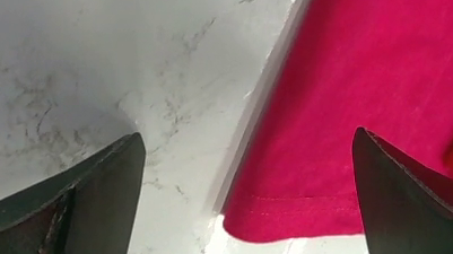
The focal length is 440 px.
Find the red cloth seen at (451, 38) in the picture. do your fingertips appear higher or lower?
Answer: The fingertips are lower in the picture.
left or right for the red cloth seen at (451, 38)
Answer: It's right for the red cloth seen at (451, 38).
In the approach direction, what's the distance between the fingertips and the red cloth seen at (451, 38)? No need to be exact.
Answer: Around 6 cm forward.
